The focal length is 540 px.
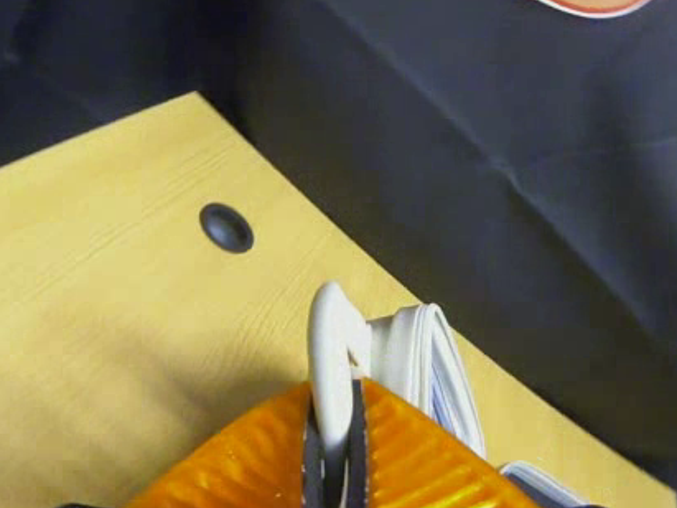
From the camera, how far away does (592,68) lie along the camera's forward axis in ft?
1.362

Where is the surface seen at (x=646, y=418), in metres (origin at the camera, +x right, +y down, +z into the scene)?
(0.417, 0.278, 0.612)

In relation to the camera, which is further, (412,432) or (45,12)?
(45,12)

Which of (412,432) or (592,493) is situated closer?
(412,432)

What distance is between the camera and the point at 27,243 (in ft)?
0.927

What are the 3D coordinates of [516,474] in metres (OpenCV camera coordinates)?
(0.135, 0.202, 0.366)

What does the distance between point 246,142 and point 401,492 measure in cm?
48.7

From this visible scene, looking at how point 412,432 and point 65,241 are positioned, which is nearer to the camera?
point 412,432

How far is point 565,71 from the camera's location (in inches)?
16.66

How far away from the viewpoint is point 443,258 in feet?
1.821

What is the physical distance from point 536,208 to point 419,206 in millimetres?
119

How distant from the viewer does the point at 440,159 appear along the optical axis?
0.496 m

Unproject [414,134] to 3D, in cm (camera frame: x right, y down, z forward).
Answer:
(7.3, -12.8, 48.8)

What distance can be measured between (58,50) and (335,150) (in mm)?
358

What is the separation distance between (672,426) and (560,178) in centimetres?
47.4

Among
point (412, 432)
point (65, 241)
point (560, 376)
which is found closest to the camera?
point (412, 432)

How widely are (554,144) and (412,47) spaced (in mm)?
171

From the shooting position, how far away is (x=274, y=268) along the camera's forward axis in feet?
1.454

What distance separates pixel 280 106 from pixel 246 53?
0.071 m

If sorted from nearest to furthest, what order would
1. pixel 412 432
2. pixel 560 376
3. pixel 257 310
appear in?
pixel 412 432 → pixel 257 310 → pixel 560 376

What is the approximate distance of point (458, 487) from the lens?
95 millimetres

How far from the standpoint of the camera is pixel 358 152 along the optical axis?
0.513m

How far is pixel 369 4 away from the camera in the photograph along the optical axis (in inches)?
16.86
